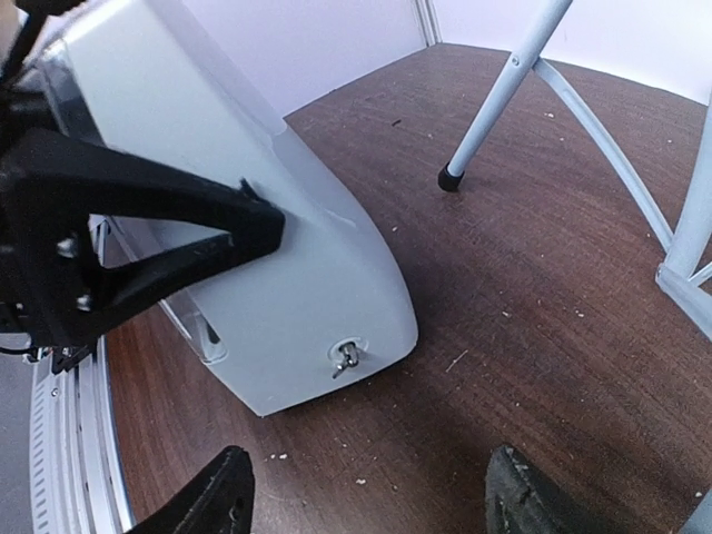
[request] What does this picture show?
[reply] It shows a pale casing and a black gripper arm over a dark brown surface, with pale metal legs to the right and two dark ridged fingertips at the bottom.
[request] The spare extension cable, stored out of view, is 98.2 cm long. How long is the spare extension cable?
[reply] 98.2 cm
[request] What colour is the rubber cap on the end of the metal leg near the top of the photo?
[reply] The cap is black.
[request] would 10 centimeters of forward travel leave the gripper short of the spot @ column 302, row 268
[reply] No
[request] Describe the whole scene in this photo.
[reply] A dark brown, wood-look surface with small pale specks and scratches fills most of the view. On the left, a black gripper arm reaches in front of a pale, tapered casing with a small metal piece sticking out near its bottom edge. Pale metal legs stand at the upper right, a metal rail runs along the lower left, and two dark ridged fingertips show at the bottom edge.
[request] Horizontally speaking, is the spot @ column 302, row 268 right of the tool tip?
[reply] No
